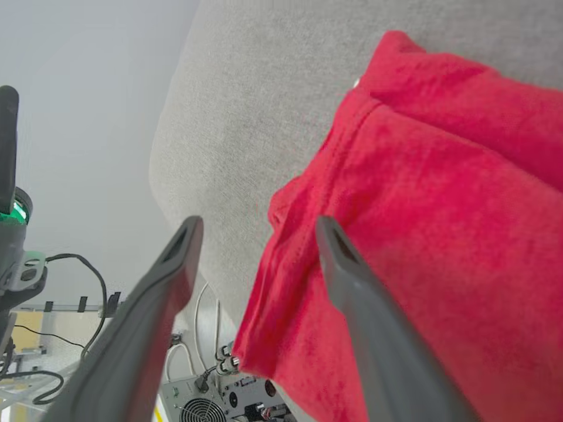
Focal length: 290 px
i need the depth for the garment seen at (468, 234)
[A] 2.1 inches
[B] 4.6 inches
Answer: B
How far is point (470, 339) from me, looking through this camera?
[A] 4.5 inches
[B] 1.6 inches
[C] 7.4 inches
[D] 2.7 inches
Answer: A
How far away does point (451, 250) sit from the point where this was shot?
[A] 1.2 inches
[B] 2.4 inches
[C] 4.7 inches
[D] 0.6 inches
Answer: C
